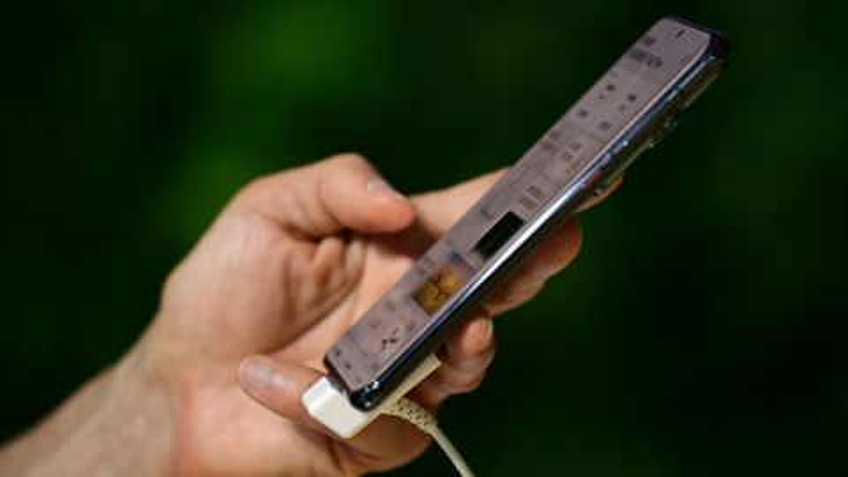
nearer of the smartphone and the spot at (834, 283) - The smartphone.
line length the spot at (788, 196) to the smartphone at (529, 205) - 24.1 centimetres.
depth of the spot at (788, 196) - 62.4 centimetres.
